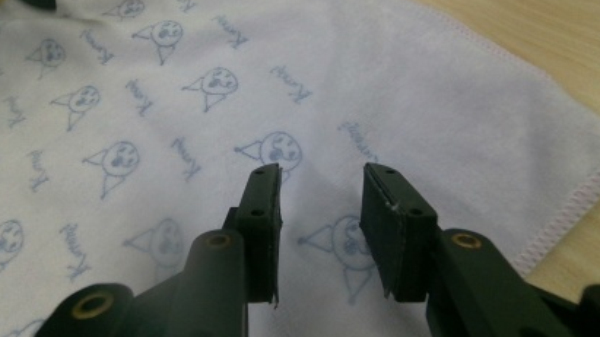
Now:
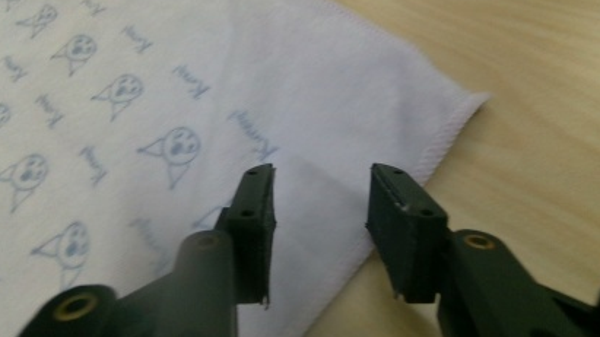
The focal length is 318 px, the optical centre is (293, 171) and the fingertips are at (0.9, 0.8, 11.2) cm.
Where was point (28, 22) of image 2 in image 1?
[113, 12]
